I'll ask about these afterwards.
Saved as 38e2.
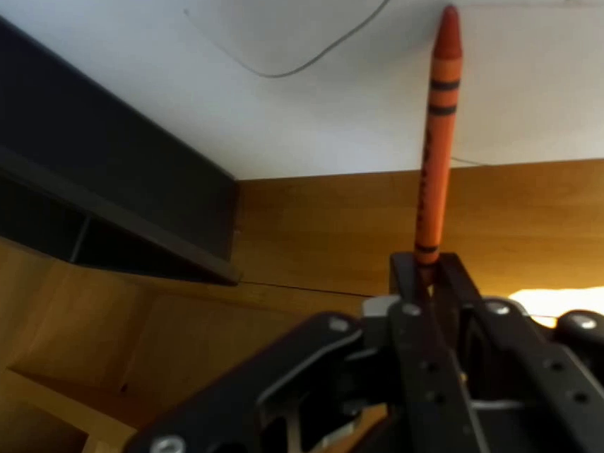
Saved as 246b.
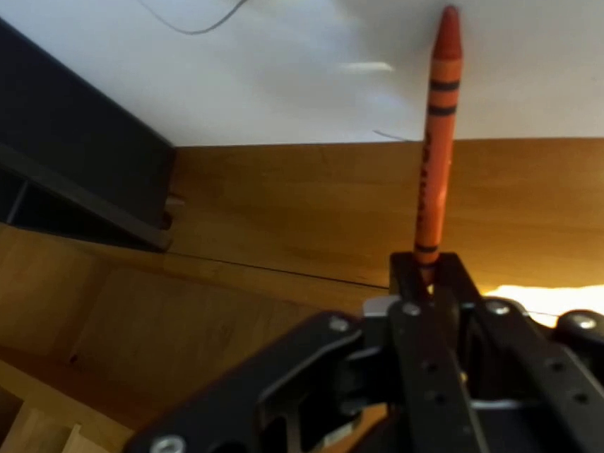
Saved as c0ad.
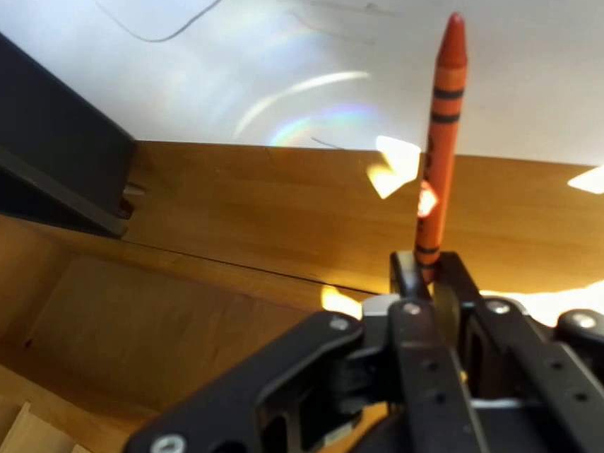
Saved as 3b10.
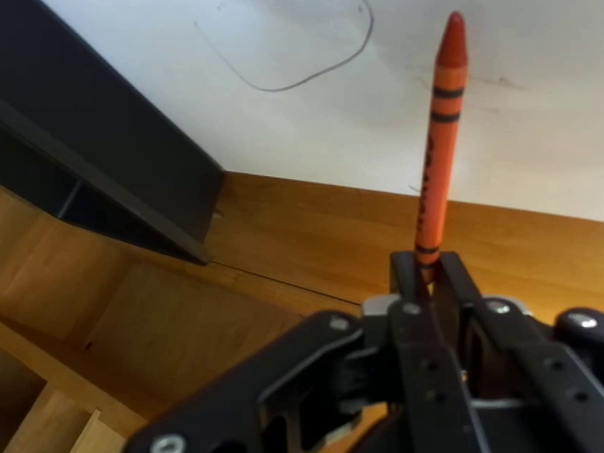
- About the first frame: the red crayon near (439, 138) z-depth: 131 mm.
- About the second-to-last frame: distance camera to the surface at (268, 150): 231 mm.
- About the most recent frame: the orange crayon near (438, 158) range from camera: 135 mm.
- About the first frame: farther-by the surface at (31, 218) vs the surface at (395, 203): 99 mm.
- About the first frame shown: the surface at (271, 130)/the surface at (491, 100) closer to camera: The surface at (491, 100).
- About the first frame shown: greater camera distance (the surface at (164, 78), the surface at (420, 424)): The surface at (164, 78).
